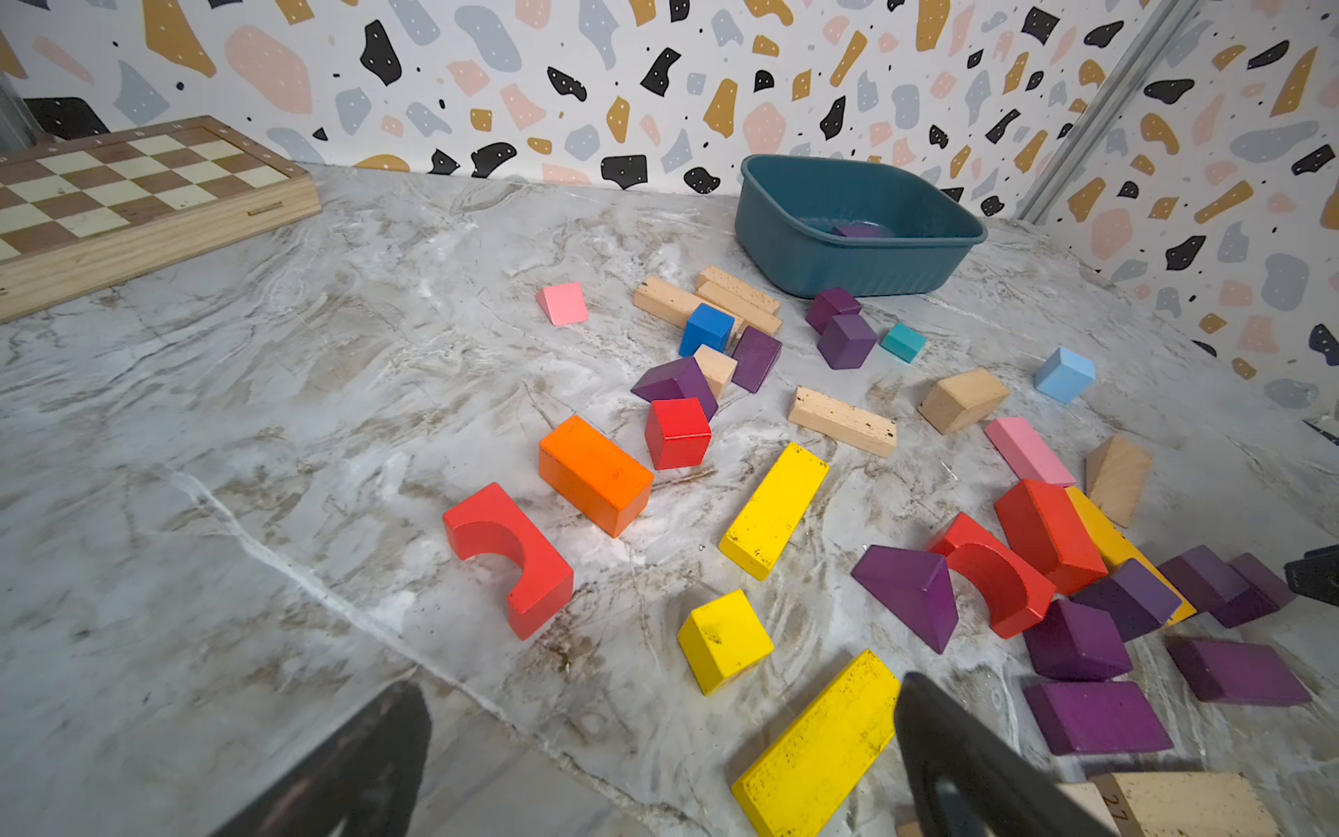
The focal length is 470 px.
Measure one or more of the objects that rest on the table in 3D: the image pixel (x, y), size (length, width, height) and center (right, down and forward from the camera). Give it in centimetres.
1. red block: [489, 522], [6.1, 2.8, 3.0], [-7.1, 6.2, 20.7] cm
2. orange block: [605, 483], [6.0, 2.9, 2.9], [-4.0, 3.3, 24.4] cm

